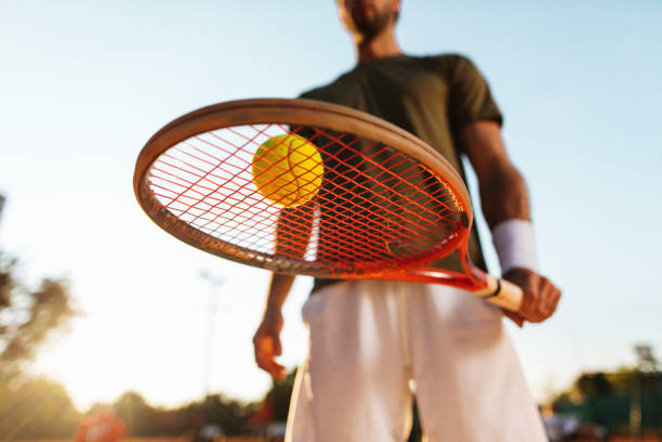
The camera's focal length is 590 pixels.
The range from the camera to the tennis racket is 63.3 cm.
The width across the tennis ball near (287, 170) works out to 7.1 cm.
